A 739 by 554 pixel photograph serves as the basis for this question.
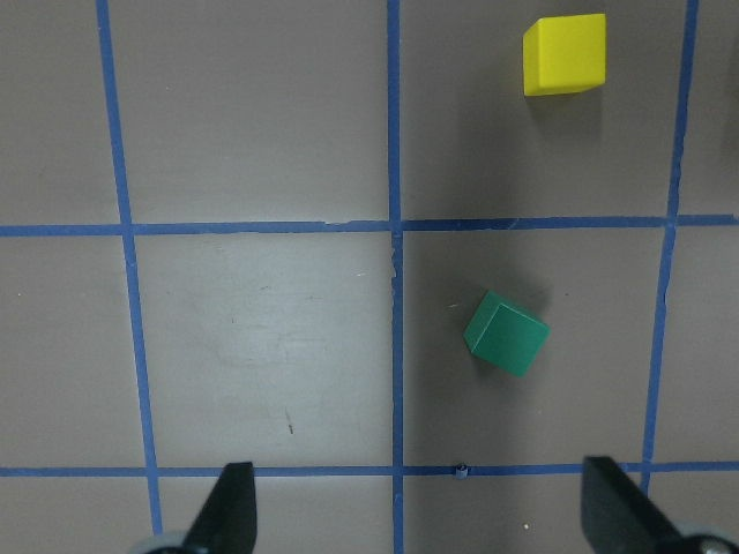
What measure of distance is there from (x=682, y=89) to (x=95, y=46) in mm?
492

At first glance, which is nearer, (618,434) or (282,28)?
(282,28)

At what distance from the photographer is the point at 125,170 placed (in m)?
0.465

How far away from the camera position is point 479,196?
46.7 cm

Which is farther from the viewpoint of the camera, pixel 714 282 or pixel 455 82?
pixel 714 282

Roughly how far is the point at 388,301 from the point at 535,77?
0.221 meters

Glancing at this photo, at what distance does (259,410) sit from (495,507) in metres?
0.251

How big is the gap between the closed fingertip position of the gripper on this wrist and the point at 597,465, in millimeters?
52

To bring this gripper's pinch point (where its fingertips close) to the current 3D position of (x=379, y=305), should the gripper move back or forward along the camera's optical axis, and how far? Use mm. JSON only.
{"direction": "forward", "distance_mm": 327}

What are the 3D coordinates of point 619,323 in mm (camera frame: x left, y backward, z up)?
(-225, -488, -41)

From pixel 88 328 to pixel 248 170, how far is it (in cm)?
21.1

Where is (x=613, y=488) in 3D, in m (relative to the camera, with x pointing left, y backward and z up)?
(-0.057, -0.126, -0.049)

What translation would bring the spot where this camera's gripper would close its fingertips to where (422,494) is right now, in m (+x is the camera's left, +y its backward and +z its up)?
(-0.036, -0.365, -0.154)

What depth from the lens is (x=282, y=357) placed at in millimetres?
498

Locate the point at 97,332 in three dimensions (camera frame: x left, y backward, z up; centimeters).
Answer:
(25.5, -49.5, -5.0)

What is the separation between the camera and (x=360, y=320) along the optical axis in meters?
0.490

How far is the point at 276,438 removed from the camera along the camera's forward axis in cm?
51.5

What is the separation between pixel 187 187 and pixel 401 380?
259 millimetres

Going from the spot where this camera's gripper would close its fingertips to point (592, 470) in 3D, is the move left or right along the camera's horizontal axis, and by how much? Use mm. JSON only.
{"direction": "right", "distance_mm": 44}

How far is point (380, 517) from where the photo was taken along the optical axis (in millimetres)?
531

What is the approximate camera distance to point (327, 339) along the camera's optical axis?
0.495 metres

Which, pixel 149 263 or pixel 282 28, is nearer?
pixel 282 28

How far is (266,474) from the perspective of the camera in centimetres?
52.3

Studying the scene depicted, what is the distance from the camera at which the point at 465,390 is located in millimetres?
503

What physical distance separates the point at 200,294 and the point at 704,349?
466 mm

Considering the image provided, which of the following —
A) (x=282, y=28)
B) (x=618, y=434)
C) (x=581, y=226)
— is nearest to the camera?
(x=282, y=28)

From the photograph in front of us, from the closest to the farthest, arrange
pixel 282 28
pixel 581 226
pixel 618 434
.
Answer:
pixel 282 28 < pixel 581 226 < pixel 618 434
